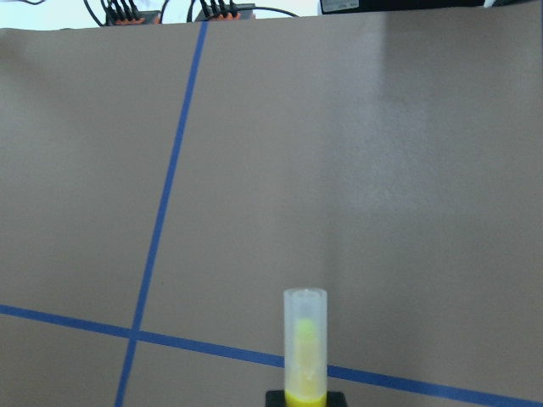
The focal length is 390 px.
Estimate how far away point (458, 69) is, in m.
0.425
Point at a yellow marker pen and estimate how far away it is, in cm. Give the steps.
Pixel: (304, 303)
Opposite edges: (285, 347), (326, 347)
Size in the image = 326 − 285 = 41 px
Physical size ≈ 1.6 cm
Depth = focal length × physical size / size in the image = 390 × 1.6 / 41 = 15.2 cm
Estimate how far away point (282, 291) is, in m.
0.398
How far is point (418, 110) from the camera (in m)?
0.422
